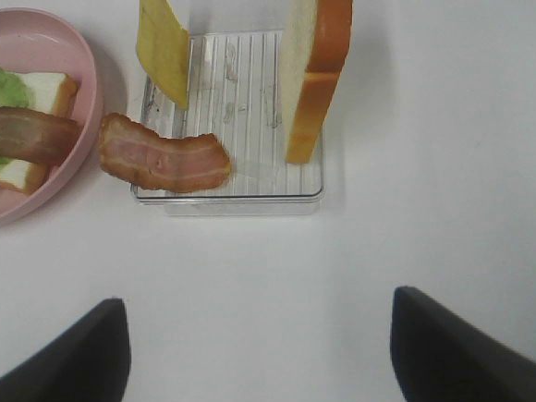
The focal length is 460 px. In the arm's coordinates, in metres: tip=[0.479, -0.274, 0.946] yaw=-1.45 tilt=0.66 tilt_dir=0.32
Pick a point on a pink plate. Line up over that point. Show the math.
Pink plate: pixel (21, 39)
Spot straight below the gripper: (289, 334)
Offset right in the picture ≈ -0.247 m
Offset up in the picture ≈ 0.270 m
Picture right, in the arm's axes = (cos(yaw), sin(yaw)) = (cos(-1.45), sin(-1.45)) = (0.121, -0.993)
Picture up, in the arm's axes = (-sin(yaw), cos(yaw)) = (0.993, 0.121)
Move = offset right × picture right + offset up × picture up = -0.247 × (0.121, -0.993) + 0.270 × (0.993, 0.121) = (0.238, 0.278) m
New position = tip + move = (0.479, -0.274) + (0.238, 0.278) = (0.717, 0.004) m
Distance to move = √(0.238² + 0.278²) = 0.366 m
Lined up before moving (within 0.02 m)? 0.366 ≥ 0.02, so no
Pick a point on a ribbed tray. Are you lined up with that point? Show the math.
Ribbed tray: pixel (235, 103)
Spot straight below the gripper: (289, 334)
Offset right in the picture ≈ -0.043 m
Offset up in the picture ≈ 0.192 m
Picture right, in the arm's axes = (cos(yaw), sin(yaw)) = (cos(-1.45), sin(-1.45)) = (0.121, -0.993)
Picture up, in the arm's axes = (-sin(yaw), cos(yaw)) = (0.993, 0.121)
Move = offset right × picture right + offset up × picture up = -0.043 × (0.121, -0.993) + 0.192 × (0.993, 0.121) = (0.185, 0.066) m
New position = tip + move = (0.479, -0.274) + (0.185, 0.066) = (0.664, -0.208) m
Distance to move = √(0.185² + 0.066²) = 0.196 m
Lined up (within 0.02 m)? 0.196 ≥ 0.02, so no
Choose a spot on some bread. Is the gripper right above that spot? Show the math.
Bread: pixel (317, 36)
Spot straight below the gripper: (289, 334)
Offset right in the picture ≈ 0.023 m
Offset up in the picture ≈ 0.156 m
Picture right, in the arm's axes = (cos(yaw), sin(yaw)) = (cos(-1.45), sin(-1.45)) = (0.121, -0.993)
Picture up, in the arm's axes = (-sin(yaw), cos(yaw)) = (0.993, 0.121)
Move = offset right × picture right + offset up × picture up = 0.023 × (0.121, -0.993) + 0.156 × (0.993, 0.121) = (0.158, -0.004) m
New position = tip + move = (0.479, -0.274) + (0.158, -0.004) = (0.637, -0.278) m
Distance to move = √(0.158² + (-0.004)²) = 0.158 m
Lined up (within 0.02 m)? 0.158 ≥ 0.02, so no
